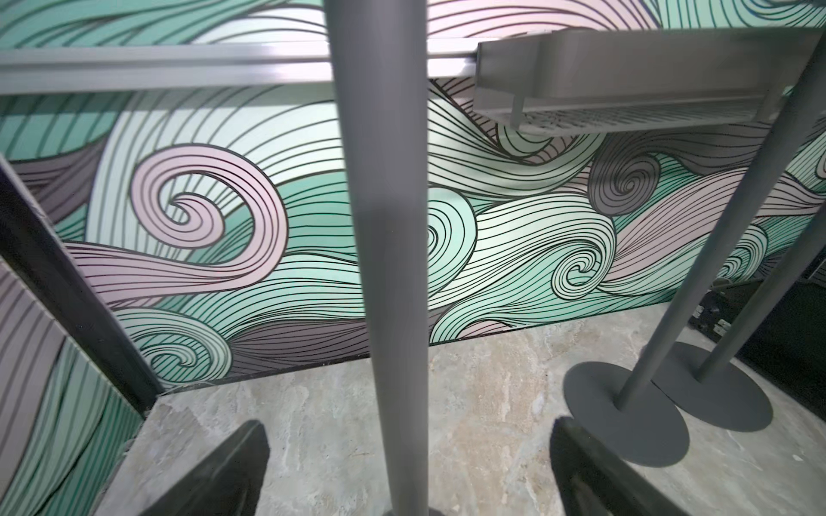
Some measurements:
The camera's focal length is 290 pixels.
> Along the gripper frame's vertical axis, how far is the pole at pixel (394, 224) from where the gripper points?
The gripper's vertical error to the pole at pixel (394, 224), expressed in its own frame, is 0.065 m up.
